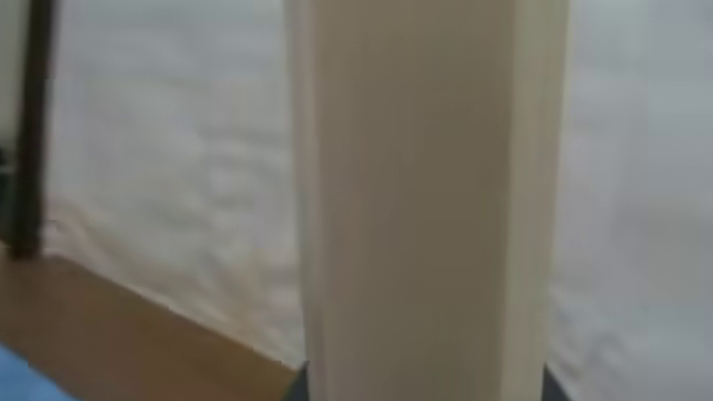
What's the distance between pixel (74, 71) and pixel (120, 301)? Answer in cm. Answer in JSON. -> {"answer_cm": 33.0}
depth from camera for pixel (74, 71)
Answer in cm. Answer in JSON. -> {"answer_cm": 84.9}
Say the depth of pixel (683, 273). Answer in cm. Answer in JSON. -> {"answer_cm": 40.7}
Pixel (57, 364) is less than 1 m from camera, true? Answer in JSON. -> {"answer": true}
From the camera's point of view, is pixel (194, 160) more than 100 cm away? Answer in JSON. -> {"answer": false}
